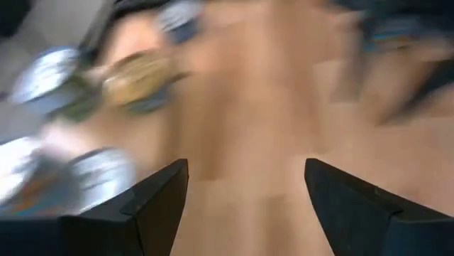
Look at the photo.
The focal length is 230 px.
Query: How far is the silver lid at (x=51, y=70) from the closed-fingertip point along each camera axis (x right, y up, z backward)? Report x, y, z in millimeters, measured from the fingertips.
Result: (-239, 97, -184)
